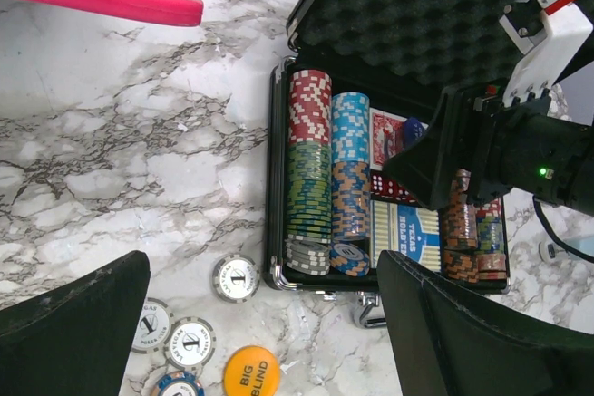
Tell me whether the jaws would still fall short of the black case at x=401, y=42 once pushed 5 inches along their axis. Answer yes or no.
Answer:
yes
Tell me whether the jaws would still fall short of the orange round BIG BLIND button once pushed 1.6 inches along their axis. Answer yes or no.
Answer:
no
Horizontally speaking, is the black case at x=401, y=42 right of the tool tip? Answer yes or no.
Answer:
yes
